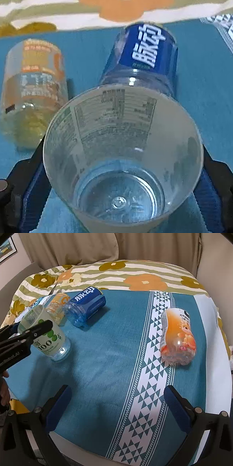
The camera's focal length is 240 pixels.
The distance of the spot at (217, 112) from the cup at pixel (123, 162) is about 5.1 inches.
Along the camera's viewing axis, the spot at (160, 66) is 7.2 inches out.
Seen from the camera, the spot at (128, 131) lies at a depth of 5.2 inches.
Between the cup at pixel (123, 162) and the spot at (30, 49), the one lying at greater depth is the spot at (30, 49).
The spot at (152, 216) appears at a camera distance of 6.2 inches.
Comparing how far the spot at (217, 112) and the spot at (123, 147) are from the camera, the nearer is the spot at (123, 147).
